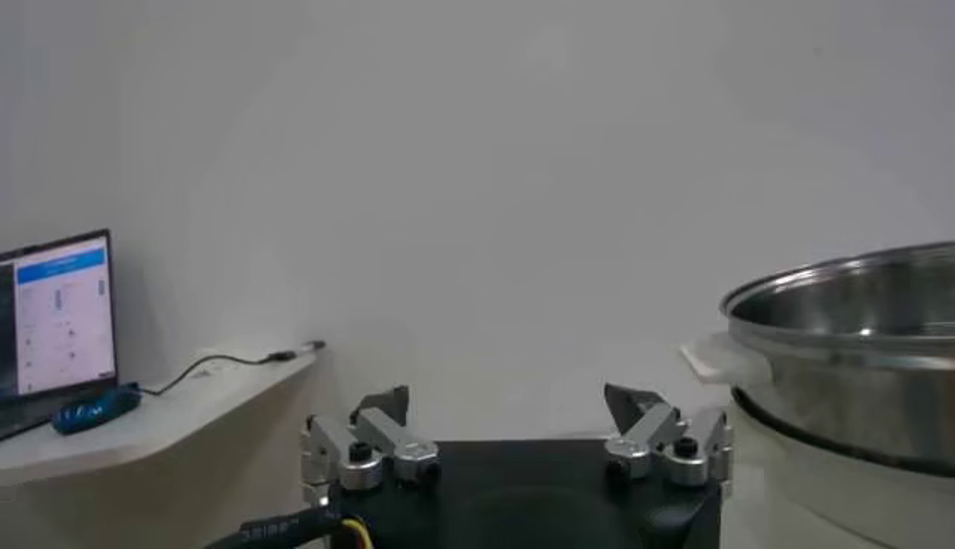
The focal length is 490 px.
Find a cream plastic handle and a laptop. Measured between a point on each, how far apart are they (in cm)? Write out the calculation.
Cream plastic handle: pixel (724, 363), depth ≈ 33.8 cm
Laptop: pixel (57, 330), depth ≈ 75.4 cm
Offset in the image plane ≈ 82.9 cm
Depth offset = 75.4 - 33.8 = 41.6 cm
Distance = √(offset in the image plane² + depth offset²) = √(82.9² + 41.6²) = 92.8 cm
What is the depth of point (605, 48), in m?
0.666
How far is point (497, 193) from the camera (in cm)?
70.4
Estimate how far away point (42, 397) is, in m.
0.742
